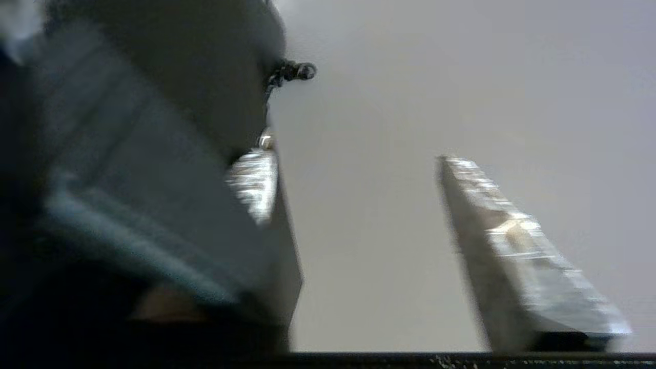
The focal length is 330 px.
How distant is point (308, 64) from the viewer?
0.305 m

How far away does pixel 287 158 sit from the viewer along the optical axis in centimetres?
33.5

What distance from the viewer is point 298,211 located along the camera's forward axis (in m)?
0.349

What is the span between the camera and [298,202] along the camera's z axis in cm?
34.6

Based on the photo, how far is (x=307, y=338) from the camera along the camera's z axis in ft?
1.242

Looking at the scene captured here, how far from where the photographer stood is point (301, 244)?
353mm

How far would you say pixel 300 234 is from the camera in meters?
0.354
